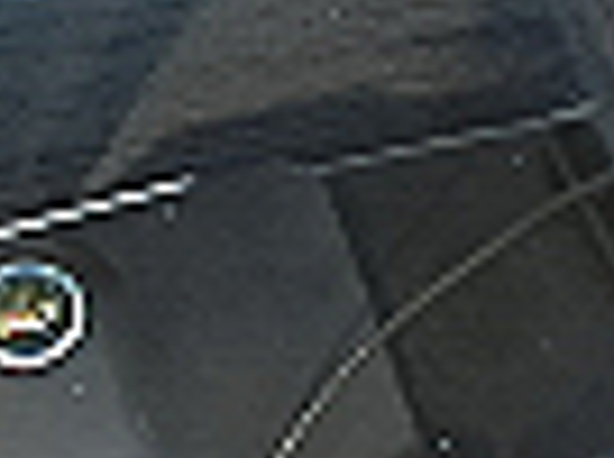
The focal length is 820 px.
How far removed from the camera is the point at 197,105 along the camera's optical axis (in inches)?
30.25

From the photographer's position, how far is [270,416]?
42.3 cm

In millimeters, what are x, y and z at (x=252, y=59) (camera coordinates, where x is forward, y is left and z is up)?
(792, 49, 158)

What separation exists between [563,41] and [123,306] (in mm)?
610

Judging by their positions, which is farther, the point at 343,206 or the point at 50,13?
the point at 50,13

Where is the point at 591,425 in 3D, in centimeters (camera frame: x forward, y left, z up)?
(46.6, -16.8, -11.7)

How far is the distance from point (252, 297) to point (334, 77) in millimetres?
399

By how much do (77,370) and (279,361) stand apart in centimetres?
10.0

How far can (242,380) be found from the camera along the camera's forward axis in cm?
43.0

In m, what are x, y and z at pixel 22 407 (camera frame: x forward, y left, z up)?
(0.410, 0.135, -0.086)

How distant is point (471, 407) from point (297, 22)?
1.548 feet

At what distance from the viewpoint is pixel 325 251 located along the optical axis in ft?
1.536

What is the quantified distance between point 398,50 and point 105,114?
0.286 metres

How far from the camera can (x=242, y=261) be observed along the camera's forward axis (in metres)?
0.460

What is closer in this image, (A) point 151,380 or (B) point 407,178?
(A) point 151,380

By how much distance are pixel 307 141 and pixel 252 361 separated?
1.228ft

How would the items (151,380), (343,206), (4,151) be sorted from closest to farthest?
(151,380) < (343,206) < (4,151)

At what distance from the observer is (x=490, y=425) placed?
460mm

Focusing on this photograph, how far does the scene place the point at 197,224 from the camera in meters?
0.466

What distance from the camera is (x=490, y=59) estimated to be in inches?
33.06

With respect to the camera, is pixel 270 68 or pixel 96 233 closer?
pixel 96 233

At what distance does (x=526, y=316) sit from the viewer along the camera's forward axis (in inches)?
19.67

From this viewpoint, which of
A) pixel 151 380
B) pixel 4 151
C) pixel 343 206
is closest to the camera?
pixel 151 380
